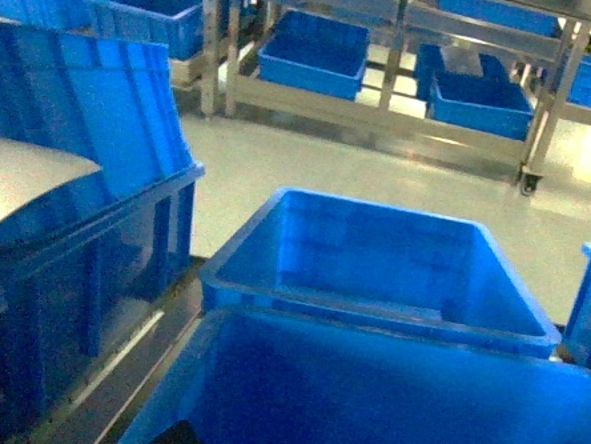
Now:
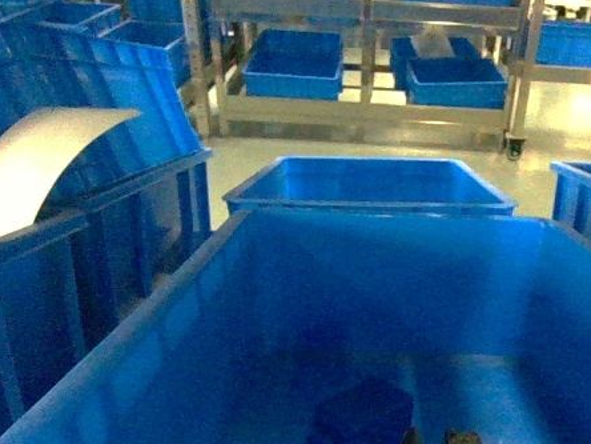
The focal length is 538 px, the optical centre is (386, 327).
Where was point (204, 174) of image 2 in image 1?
[190, 196]
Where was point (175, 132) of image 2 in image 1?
[159, 148]
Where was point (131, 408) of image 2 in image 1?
out of view
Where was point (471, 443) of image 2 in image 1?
on the gripper
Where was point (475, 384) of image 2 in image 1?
out of view
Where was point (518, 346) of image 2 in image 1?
out of view
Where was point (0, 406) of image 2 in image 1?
out of view
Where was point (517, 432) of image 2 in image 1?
out of view
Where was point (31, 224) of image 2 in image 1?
out of view
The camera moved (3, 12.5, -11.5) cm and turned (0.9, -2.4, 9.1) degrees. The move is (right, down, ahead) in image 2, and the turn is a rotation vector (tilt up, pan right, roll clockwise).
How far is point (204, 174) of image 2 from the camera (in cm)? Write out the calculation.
Match in image 1: (190, 196)
Lens distortion: small
With the camera's turn undone = (190, 196) rotated by (-0.9, 2.4, -9.1) degrees = (199, 237)
Disparity in y = 237 − 174 = 63 px
Pixels from centre = 237 − 327 = -90 px
Depth = (focal length × move down − pixels from centre × move ahead) ÷ disparity = (538 × 12.5 − (-90) × (-11.5)) ÷ 63 = (6725 − 1035) ÷ 63 = 5690 ÷ 63 = 90.3 cm
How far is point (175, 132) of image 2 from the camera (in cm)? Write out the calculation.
Match in image 1: (159, 148)
Lens distortion: small
With the camera's turn undone = (159, 148) rotated by (-0.9, 2.4, -9.1) degrees = (162, 196)
Disparity in y = 196 − 132 = 64 px
Pixels from centre = 196 − 327 = -131 px
Depth = (focal length × move down − pixels from centre × move ahead) ÷ disparity = (538 × 12.5 − (-131) × (-11.5)) ÷ 64 = (6725 − 1506.5) ÷ 64 = 5218.5 ÷ 64 = 81.5 cm
